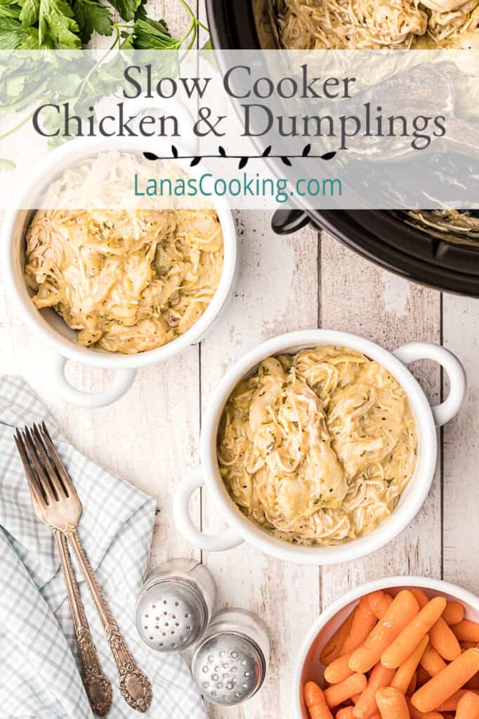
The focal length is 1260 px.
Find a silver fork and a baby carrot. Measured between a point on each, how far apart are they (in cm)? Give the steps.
Silver fork: at (67, 523), depth: about 76.8 cm
Baby carrot: at (385, 631), depth: about 72.6 cm
Offset in the image plane: about 19.7 cm
Depth offset = 76.8 - 72.6 = 4.2 cm
Total distance = sqrt(offset in the image plane^2 + depth offset^2) = sqrt(19.7^2 + 4.2^2) = 20.1 cm
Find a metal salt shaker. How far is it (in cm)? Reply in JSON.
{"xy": [232, 657], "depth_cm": 73.5}
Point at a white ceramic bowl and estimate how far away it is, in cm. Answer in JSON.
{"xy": [411, 491], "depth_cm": 70.6}
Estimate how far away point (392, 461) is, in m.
0.712
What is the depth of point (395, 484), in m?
0.713
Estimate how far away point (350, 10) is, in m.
0.624
